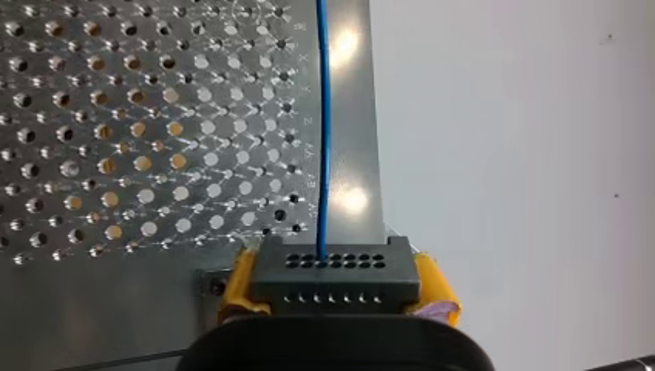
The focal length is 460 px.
1. Which is farther out, pixel (x=572, y=107) or pixel (x=315, y=82)?
[A] pixel (x=572, y=107)
[B] pixel (x=315, y=82)
[A] pixel (x=572, y=107)
2. Please report the distance between the lens and pixel (x=553, y=104).
[A] 15 inches
[B] 60 inches
[C] 37 inches
[D] 23 inches
[A] 15 inches
3. For this image, determine the depth of pixel (x=374, y=190).
[A] 20 inches
[B] 8 inches
[C] 13 inches
[C] 13 inches
4. pixel (x=479, y=302) vs pixel (x=102, y=316), which is further away
[A] pixel (x=102, y=316)
[B] pixel (x=479, y=302)
[B] pixel (x=479, y=302)
5. how far is pixel (x=102, y=316) from pixel (x=572, y=107) in real life
[A] 9 inches
[B] 5 inches
[C] 15 inches
[C] 15 inches
